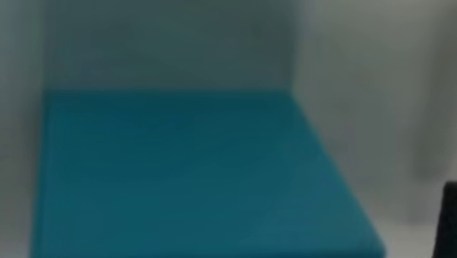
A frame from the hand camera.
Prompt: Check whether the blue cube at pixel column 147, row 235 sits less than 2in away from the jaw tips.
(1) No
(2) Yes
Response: 2

